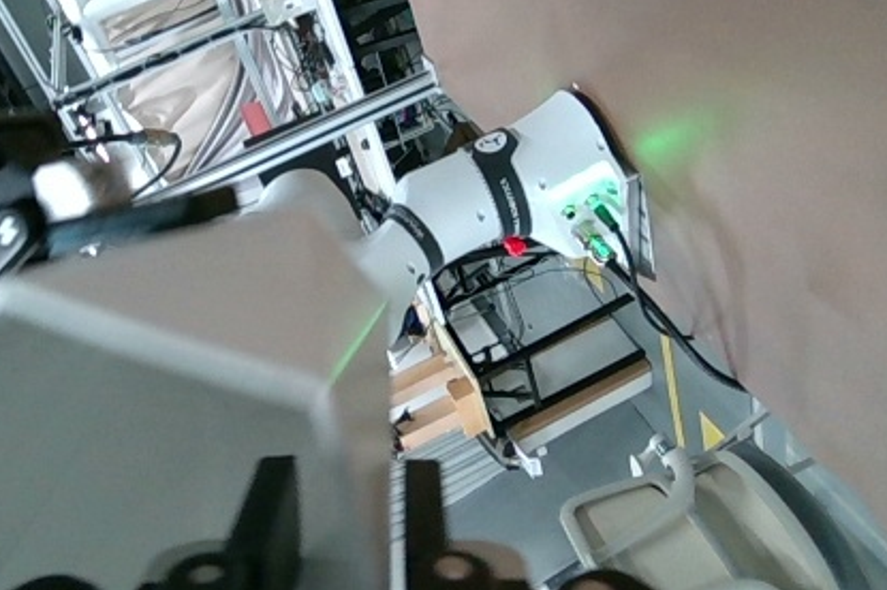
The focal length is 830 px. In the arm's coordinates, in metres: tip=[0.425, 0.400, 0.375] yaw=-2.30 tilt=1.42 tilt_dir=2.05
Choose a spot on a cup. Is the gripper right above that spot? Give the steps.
Cup: pixel (118, 435)
Spot straight below the gripper: (378, 488)
Error right in the picture ≈ -0.031 m
Error up in the picture ≈ 0.000 m
Picture right, in the arm's axes = (cos(yaw), sin(yaw)) = (cos(-2.30), sin(-2.30)) = (-0.666, -0.746)
Picture up, in the arm's axes = (-sin(yaw), cos(yaw)) = (0.746, -0.666)
Move = error right × picture right + error up × picture up = -0.031 × (-0.666, -0.746) + 0.000 × (0.746, -0.666) = (0.021, 0.023) m
Target = tip + move = (0.425, 0.400) + (0.021, 0.023) = (0.446, 0.423) m
Length of the move = √(0.021² + 0.023²) = 0.031 m
Lined up (within 0.02 m)? 0.031 ≥ 0.02, so no
